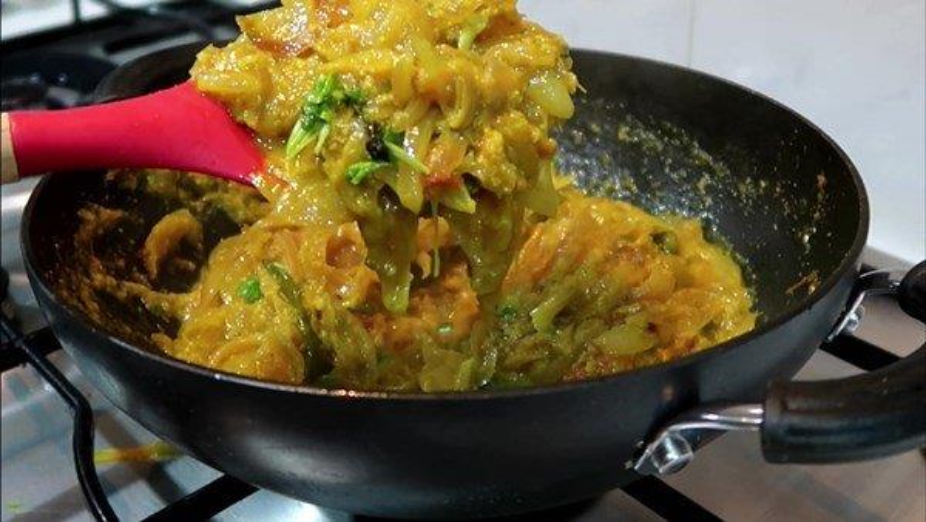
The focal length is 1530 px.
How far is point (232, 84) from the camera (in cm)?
51.4
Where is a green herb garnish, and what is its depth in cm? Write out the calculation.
Position in the image: (320, 115)
Edges: (287, 158), (343, 85)
Span in the image = sqrt((343 - 287)**2 + (158 - 85)**2) = 92 px
Real span ~ 3.0 cm
Depth = focal length * real span / span in the image = 1530 * 3.0 / 92 = 49.9 cm
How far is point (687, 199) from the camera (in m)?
0.66
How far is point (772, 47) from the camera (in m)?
0.64
